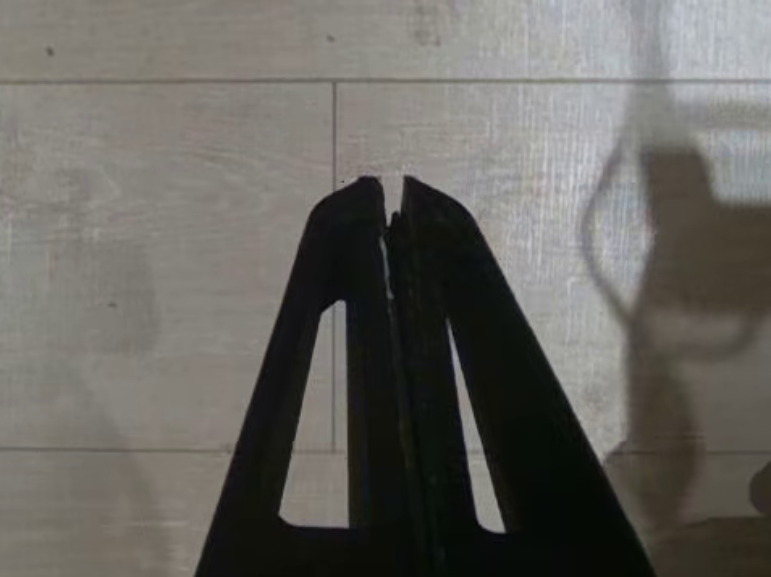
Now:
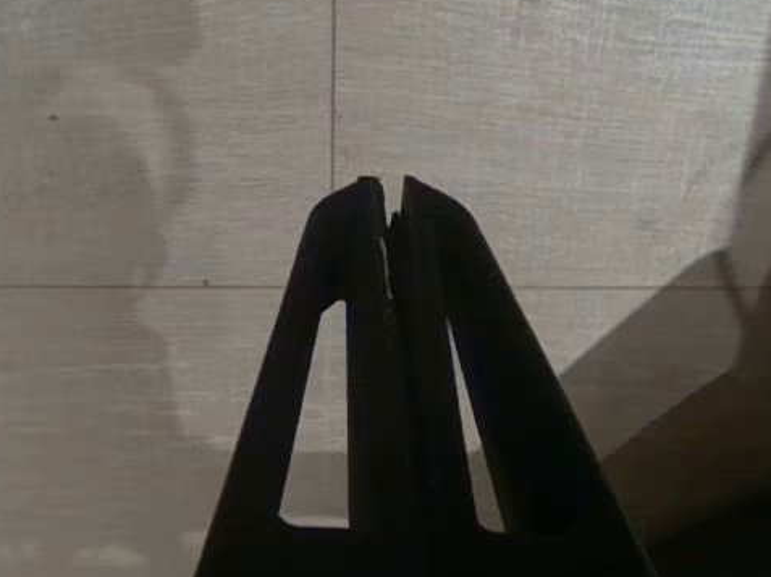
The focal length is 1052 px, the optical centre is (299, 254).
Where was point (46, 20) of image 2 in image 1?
[112, 228]
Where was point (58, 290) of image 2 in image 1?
[105, 452]
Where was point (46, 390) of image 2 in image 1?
[86, 545]
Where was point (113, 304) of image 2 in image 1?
[150, 465]
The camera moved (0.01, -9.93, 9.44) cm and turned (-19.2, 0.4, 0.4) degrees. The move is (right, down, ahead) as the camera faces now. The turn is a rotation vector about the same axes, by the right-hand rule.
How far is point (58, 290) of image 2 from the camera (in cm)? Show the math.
In image 1: (105, 452)
Lens distortion: small
Without the rotation = (105, 452) rotated by (19.2, -0.4, -0.4) degrees = (99, 97)
Shift in y = 97 - 290 = -193 px
Pixels from centre = 97 - 254 = -157 px
Depth = (focal length · move down - pixels from centre · move ahead) / shift = (1052 · (-9.93) - (-157) · 9.44) / (-193) = (-10446.36 - (-1482.08)) / (-193) = -8964.28 / (-193) = 46.4 cm
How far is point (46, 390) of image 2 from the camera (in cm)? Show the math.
In image 1: (86, 545)
Lens distortion: small
Without the rotation = (86, 545) rotated by (19.2, -0.4, -0.4) degrees = (87, 187)
Shift in y = 187 - 390 = -203 px
Pixels from centre = 187 - 254 = -67 px
Depth = (focal length · move down - pixels from centre · move ahead) / shift = (1052 · (-9.93) - (-67) · 9.44) / (-203) = (-10446.36 - (-632.48)) / (-203) = -9813.88 / (-203) = 48.3 cm
